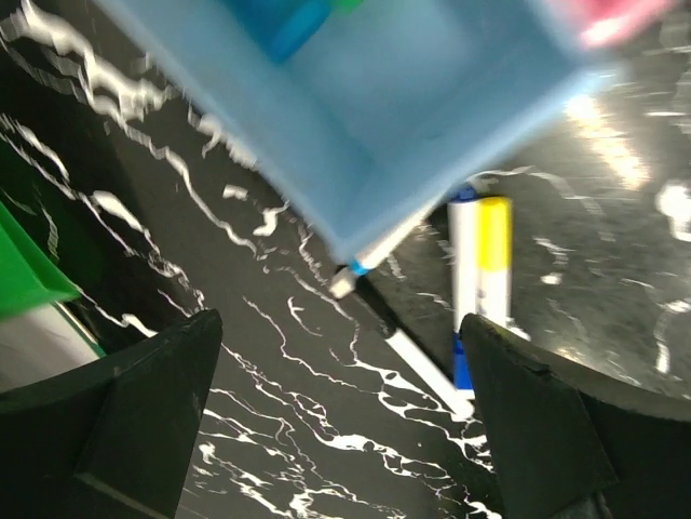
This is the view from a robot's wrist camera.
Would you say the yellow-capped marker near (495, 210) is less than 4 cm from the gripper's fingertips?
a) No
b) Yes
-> a) No
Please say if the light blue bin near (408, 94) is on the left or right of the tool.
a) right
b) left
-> a) right
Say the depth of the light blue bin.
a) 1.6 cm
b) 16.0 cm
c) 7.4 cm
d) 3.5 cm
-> b) 16.0 cm
